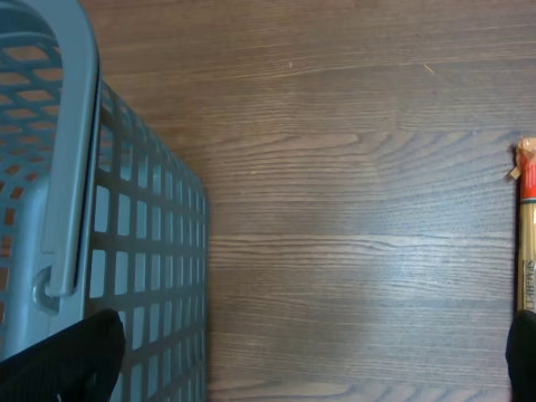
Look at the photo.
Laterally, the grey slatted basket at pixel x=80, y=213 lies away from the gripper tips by 10 cm left.
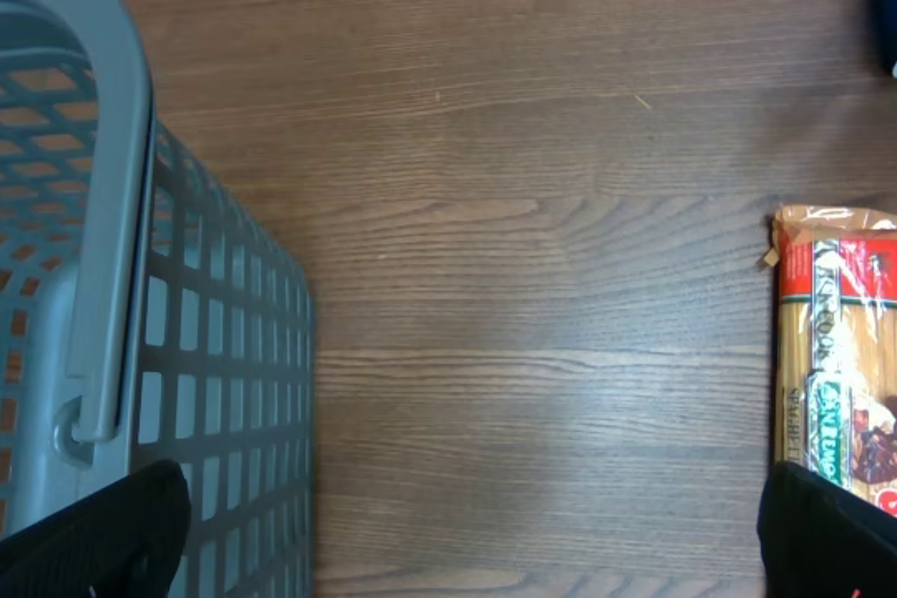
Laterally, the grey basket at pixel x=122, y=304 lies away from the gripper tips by 10 cm left.
